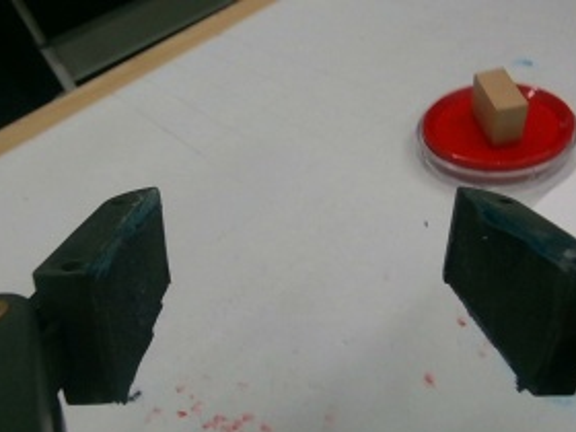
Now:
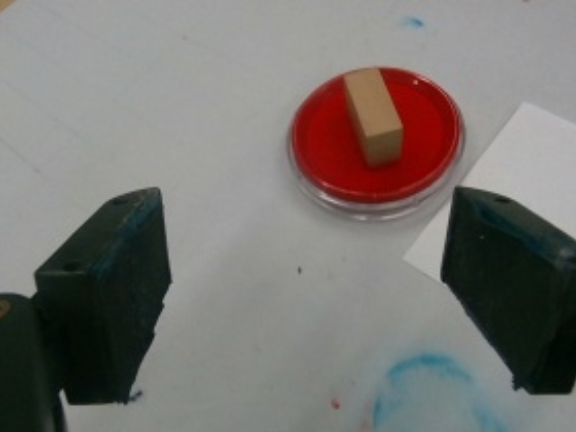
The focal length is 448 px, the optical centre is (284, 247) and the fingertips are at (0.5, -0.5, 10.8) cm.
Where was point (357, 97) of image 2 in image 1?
[487, 84]
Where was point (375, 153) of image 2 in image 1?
[501, 129]
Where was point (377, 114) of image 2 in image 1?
[504, 95]
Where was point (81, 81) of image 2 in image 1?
[237, 96]
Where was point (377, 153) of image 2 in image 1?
[503, 129]
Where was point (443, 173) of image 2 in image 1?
[559, 154]
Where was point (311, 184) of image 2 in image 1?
[437, 156]
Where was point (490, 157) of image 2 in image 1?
out of view
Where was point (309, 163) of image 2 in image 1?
[437, 141]
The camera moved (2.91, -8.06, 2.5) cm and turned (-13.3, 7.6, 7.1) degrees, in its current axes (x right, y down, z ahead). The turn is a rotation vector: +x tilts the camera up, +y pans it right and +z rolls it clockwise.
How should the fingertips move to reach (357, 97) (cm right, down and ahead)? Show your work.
In image 1: (487, 84)
Lens distortion: small
With the camera's turn undone = (487, 84) rotated by (13.3, -7.6, -7.1) degrees = (410, -58)
Shift in y = -58 - 97 = -155 px
Pixels from centre = -58 - 247 = -305 px
Depth = (focal length × move down - pixels from centre × move ahead) / shift = (448 × (-8.06) - (-305) × 2.5) / (-155) = (-3610.88 - (-762.5)) / (-155) = -2848.38 / (-155) = 18.4 cm
Right of the camera = (x - centre x) × depth / focal length = (357 - 284) × 18.4 / 448 = 3.0 cm
Down from the camera = (y - centre y) × depth / focal length = (97 - 247) × 18.4 / 448 = -6.2 cm
Offset = (right, down, depth) - fingertips = (3.0, -6.2, 18.4) - (0.5, -0.5, 10.8) = (2.5, -5.7, 7.6) cm
Is that point where the fingertips would close? no
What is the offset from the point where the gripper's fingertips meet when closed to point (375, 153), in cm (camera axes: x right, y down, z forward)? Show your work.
In image 1: (501, 129)
Lens distortion: small
With the camera's turn undone = (501, 129) rotated by (13.3, -7.6, -7.1) degrees = (426, -6)
Shift in y = -6 - 153 = -159 px
Pixels from centre = -6 - 247 = -253 px
Depth = (focal length × move down - pixels from centre × move ahead) / shift = (448 × (-8.06) - (-253) × 2.5) / (-159) = (-3610.88 - (-632.5)) / (-159) = -2978.38 / (-159) = 18.7 cm
Right of the camera = (x - centre x) × depth / focal length = (375 - 284) × 18.7 / 448 = 3.8 cm
Down from the camera = (y - centre y) × depth / focal length = (153 - 247) × 18.7 / 448 = -3.9 cm
Offset = (right, down, depth) - fingertips = (3.8, -3.9, 18.7) - (0.5, -0.5, 10.8) = (3.3, -3.4, 7.9) cm
Is that point where the fingertips would close? no
